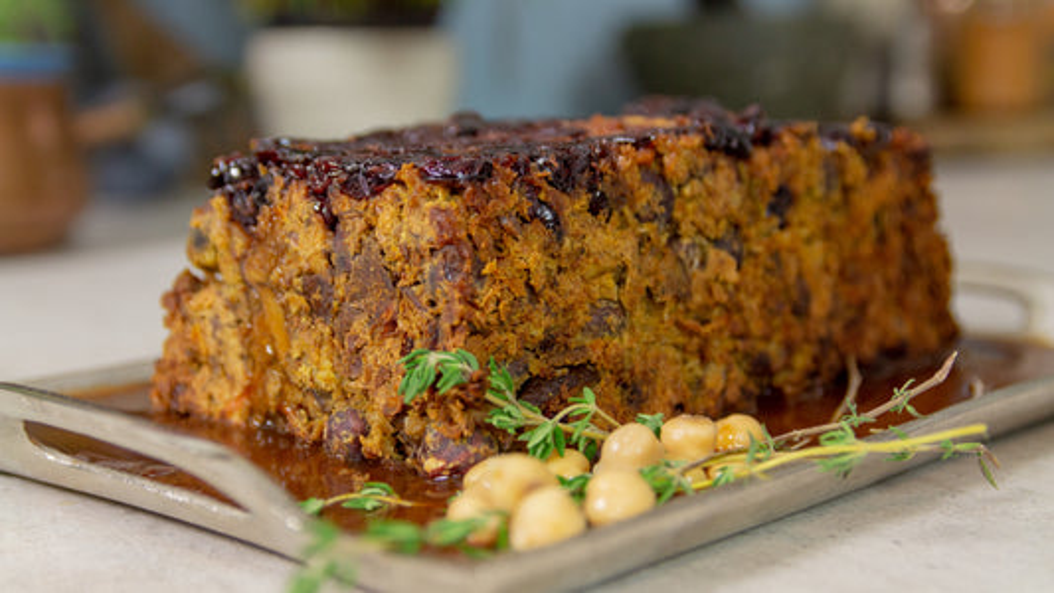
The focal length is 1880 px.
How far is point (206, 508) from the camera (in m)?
0.395
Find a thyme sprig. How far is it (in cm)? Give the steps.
Pixel: (851, 453)
Edge pixels: (693, 485), (981, 445)
Apparent size = √((981 - 693)² + (485 - 445)²) = 291 px
Actual size ≈ 6.1 cm
Distance = focal length · actual size / apparent size = 1880 · 6.1 / 291 = 39.4 cm
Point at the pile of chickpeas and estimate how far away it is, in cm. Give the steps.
Pixel: (606, 485)
Edge pixels: (447, 516), (760, 425)
Apparent size = √((760 - 447)² + (516 - 425)²) = 326 px
Actual size ≈ 6.5 cm
Distance = focal length · actual size / apparent size = 1880 · 6.5 / 326 = 37.5 cm
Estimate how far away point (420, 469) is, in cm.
42.5
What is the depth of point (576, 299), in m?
0.445
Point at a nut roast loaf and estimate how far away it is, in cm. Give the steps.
Pixel: (550, 271)
Edge pixels: (165, 307), (936, 236)
Apparent size = √((936 - 165)² + (307 - 236)²) = 774 px
Actual size ≈ 19.2 cm
Distance = focal length · actual size / apparent size = 1880 · 19.2 / 774 = 46.6 cm
